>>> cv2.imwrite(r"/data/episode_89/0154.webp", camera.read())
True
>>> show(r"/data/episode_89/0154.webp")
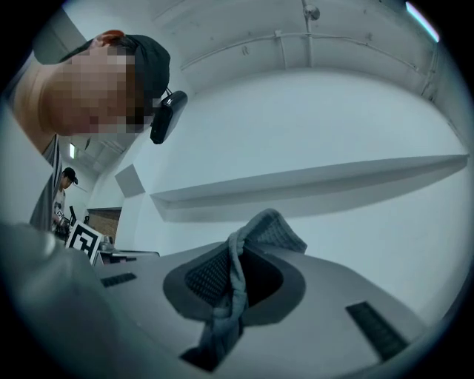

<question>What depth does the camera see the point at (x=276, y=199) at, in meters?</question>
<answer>0.498 metres</answer>
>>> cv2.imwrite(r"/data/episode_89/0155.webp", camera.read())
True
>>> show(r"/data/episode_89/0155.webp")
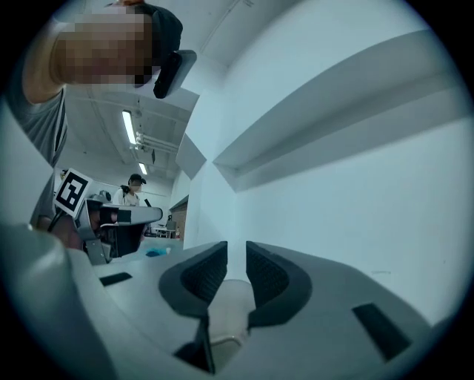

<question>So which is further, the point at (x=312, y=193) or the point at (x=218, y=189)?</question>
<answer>the point at (x=218, y=189)</answer>
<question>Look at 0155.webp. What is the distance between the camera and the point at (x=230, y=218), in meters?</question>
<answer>0.552 metres</answer>
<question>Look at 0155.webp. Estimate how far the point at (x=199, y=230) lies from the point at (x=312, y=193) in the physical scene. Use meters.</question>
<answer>0.445 metres</answer>
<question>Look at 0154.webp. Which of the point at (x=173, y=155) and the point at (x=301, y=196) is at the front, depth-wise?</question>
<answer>the point at (x=301, y=196)</answer>
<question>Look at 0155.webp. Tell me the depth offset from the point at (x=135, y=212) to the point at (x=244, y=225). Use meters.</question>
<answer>0.348 metres</answer>
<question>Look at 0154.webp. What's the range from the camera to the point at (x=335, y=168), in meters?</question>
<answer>0.346 metres</answer>
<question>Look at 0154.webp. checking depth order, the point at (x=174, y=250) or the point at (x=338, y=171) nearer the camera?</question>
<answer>the point at (x=338, y=171)</answer>
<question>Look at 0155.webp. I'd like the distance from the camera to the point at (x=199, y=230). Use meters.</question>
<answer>0.454 metres</answer>
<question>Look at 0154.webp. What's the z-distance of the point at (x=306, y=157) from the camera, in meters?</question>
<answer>0.378 metres</answer>
